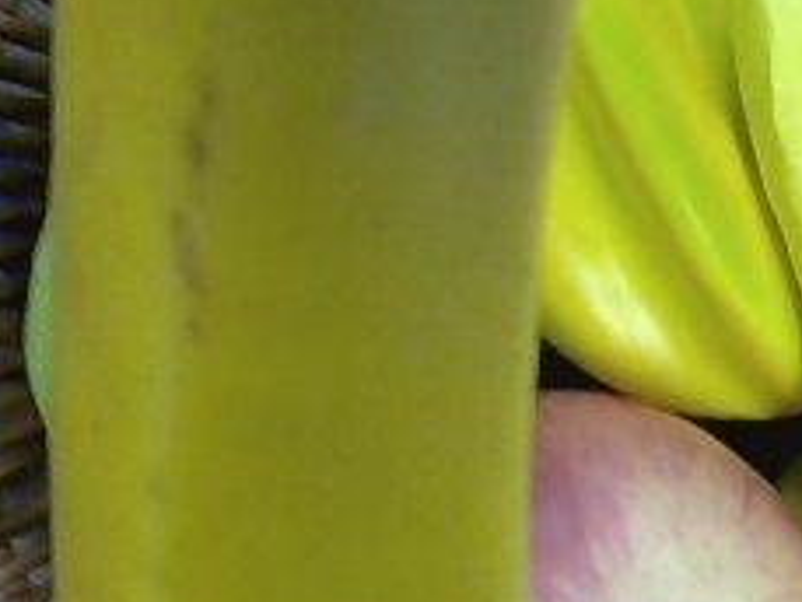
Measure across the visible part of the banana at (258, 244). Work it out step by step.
Physical size ≈ 4.1 cm
Edge pixels: (51, 230), (533, 263)
Apparent size = √((533 - 51)² + (263 - 230)²) = 483 px
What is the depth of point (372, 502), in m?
0.128
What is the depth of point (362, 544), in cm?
12.8
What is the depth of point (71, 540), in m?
0.140
